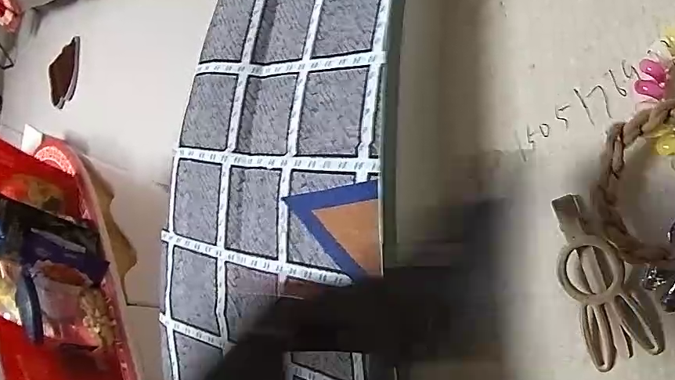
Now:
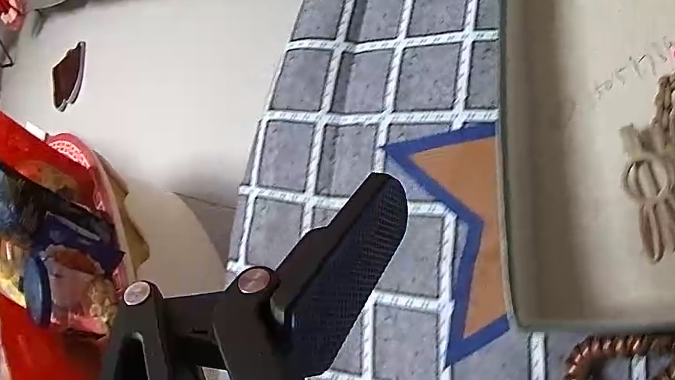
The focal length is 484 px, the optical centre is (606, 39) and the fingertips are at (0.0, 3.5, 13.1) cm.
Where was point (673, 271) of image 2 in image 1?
out of view
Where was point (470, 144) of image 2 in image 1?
[373, 204]
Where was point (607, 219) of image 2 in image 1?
[540, 316]
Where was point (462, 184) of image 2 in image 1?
[366, 253]
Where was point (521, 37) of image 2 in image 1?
[429, 64]
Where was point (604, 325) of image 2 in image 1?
out of view
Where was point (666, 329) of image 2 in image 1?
out of view
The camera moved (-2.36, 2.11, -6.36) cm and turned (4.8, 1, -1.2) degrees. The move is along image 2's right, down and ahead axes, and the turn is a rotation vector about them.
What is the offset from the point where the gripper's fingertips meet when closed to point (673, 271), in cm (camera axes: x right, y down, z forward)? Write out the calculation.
Match in image 1: out of view, so can't triangulate
Depth by eye: about 17.1 cm
Right of the camera: about 2.6 cm
Down from the camera: about 9.0 cm
From the fingertips = (right, down, depth) - fingertips = (2.6, 9.0, 17.1) - (0.0, 3.5, 13.1) = (2.6, 5.5, 4.0) cm
Between the fingers? no
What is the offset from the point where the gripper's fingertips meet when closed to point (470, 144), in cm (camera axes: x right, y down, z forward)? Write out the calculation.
Match in image 1: (373, 204)
Lens distortion: too large to triangulate
Depth by eye: about 20.6 cm
Right of the camera: about -6.1 cm
Down from the camera: about 4.7 cm
From the fingertips = (right, down, depth) - fingertips = (-6.1, 4.7, 20.6) - (0.0, 3.5, 13.1) = (-6.1, 1.2, 7.5) cm
Between the fingers? no
